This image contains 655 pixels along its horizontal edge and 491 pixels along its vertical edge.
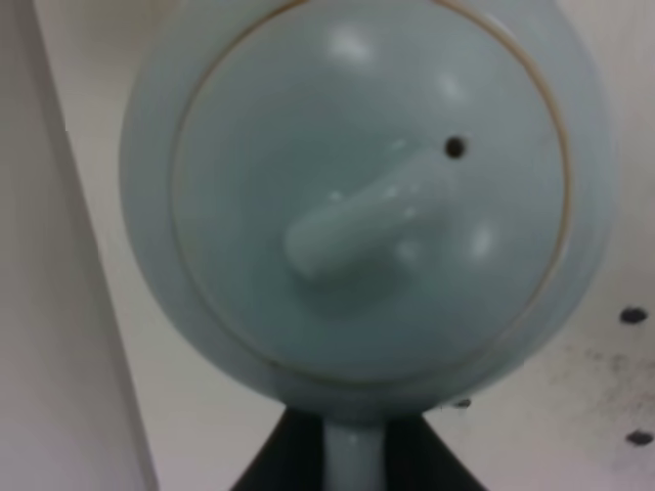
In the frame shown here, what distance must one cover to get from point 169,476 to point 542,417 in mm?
261

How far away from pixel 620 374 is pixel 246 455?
8.91 inches

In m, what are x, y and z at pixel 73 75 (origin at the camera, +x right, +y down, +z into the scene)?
(-0.127, -0.086, 0.307)

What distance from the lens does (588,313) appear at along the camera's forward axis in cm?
25.6

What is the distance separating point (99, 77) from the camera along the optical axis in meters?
0.302

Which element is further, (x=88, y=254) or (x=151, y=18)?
(x=88, y=254)

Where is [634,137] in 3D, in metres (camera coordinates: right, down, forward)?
(0.106, -0.040, 0.220)

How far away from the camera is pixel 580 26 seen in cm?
21.2

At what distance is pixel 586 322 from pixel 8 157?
0.305 metres

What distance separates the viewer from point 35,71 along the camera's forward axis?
31.9 cm

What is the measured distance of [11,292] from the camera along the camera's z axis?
0.358 m

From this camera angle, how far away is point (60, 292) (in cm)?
38.0

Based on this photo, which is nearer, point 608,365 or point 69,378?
point 608,365

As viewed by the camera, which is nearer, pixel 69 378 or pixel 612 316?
pixel 612 316

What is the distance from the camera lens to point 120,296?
36.5 cm

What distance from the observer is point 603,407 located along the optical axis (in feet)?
0.895

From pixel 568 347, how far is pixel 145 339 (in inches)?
9.41

